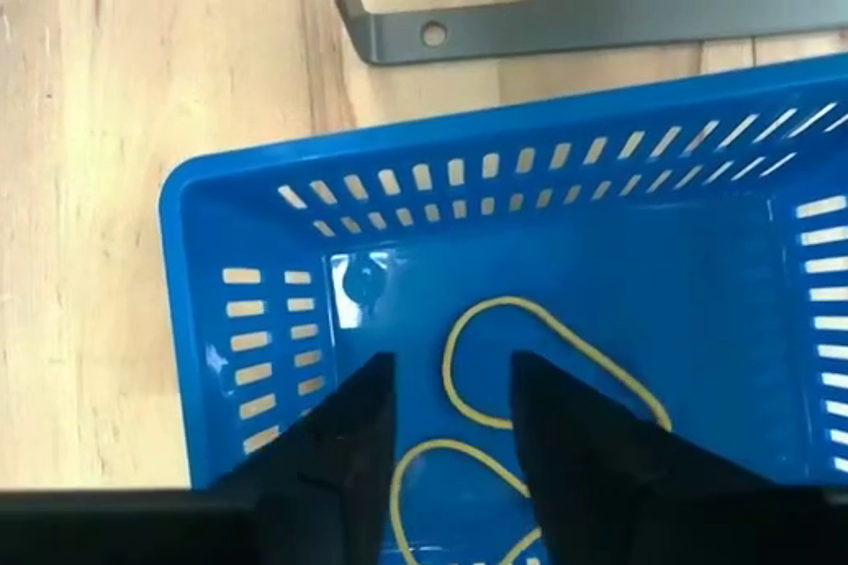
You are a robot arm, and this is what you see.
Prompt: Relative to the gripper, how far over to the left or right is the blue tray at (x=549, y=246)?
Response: Just about 2.6 centimeters to the right.

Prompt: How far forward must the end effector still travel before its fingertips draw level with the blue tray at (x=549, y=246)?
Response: Close to 4.4 centimeters.

